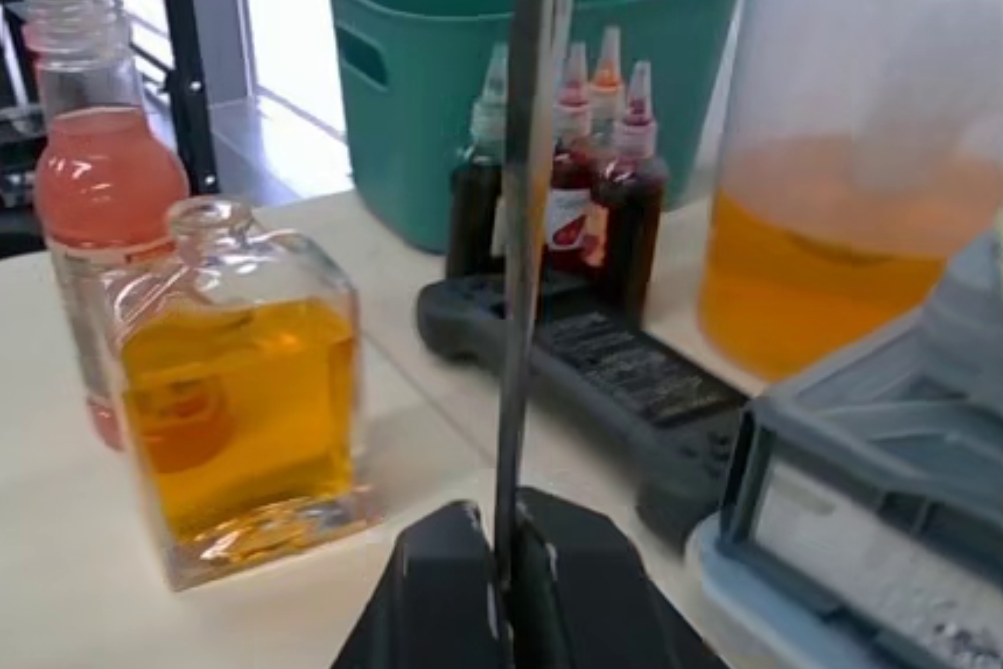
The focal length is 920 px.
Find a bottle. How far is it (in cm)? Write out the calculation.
Location: (110, 182)
Edges: (43, 226), (187, 188)
Span in pixels = sqrt((187 - 43)**2 + (226 - 188)**2) = 149 px
Real span ~ 6.0 cm
Depth = focal length * real span / span in pixels = 920 * 6.0 / 149 = 37.0 cm
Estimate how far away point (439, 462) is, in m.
0.42
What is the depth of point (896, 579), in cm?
28.0
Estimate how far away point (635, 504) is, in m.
0.40
